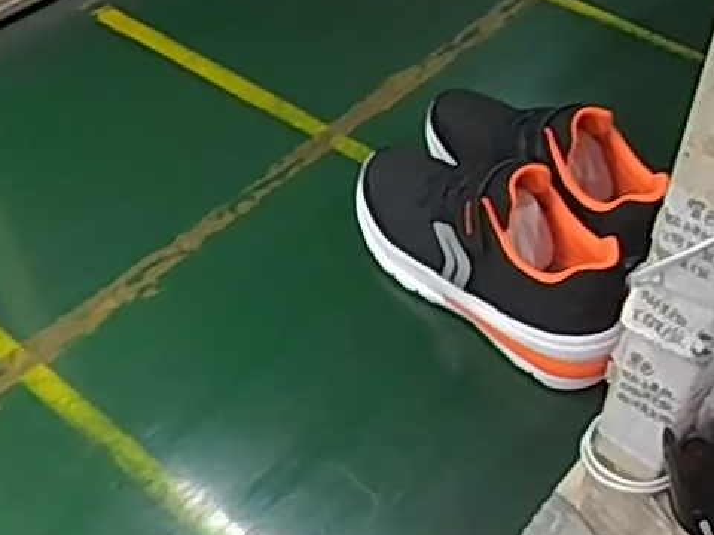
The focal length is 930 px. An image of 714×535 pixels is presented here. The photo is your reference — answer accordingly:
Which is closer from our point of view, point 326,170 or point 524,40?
point 326,170

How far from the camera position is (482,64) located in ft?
3.753

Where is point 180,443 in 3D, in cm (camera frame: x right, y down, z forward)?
(-14.4, 14.4, 76.5)

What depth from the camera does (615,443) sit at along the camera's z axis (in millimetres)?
521

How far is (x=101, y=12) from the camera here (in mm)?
1040

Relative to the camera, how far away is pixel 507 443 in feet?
2.168

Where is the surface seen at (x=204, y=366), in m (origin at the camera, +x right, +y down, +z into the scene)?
(-0.123, 0.080, 0.760)

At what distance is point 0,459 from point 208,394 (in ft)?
0.546

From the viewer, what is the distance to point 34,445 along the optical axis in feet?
2.191

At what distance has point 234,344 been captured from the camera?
2.480 ft

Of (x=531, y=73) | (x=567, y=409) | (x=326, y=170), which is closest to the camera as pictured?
(x=567, y=409)

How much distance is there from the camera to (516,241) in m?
0.683

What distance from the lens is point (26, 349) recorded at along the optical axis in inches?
28.45

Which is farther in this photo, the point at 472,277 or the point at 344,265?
the point at 344,265

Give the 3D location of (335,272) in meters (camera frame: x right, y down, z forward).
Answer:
(-0.017, 0.004, 0.767)

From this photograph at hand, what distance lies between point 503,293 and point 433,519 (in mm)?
170

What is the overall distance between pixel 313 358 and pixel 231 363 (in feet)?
0.225

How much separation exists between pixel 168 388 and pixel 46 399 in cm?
10.3

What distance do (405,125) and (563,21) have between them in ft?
0.985

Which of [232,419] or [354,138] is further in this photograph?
[354,138]

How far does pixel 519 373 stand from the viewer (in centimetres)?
70.9

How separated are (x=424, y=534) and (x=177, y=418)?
240mm

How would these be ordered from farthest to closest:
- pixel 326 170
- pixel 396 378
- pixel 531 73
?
pixel 531 73 → pixel 326 170 → pixel 396 378
